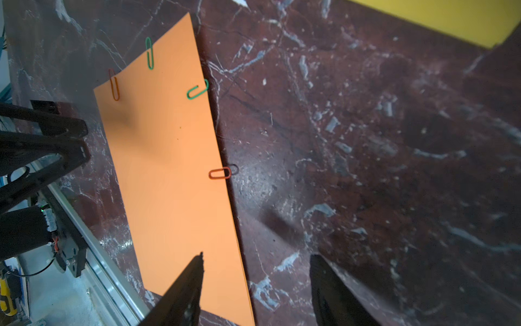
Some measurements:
Need the vertical delta between the gripper's pointing axis and the orange sheet seen at (158,126) in end-effector coordinates. (Unit: inches)
Answer:
Up: 1.7 inches
Is the yellow sheet seen at (467,17) within 2 inches of the gripper's line of approach? Yes or no?
Answer:
No
The green paperclip seen at (147,40) closer than 4 inches to the fingertips? Yes or no?
Answer:
No
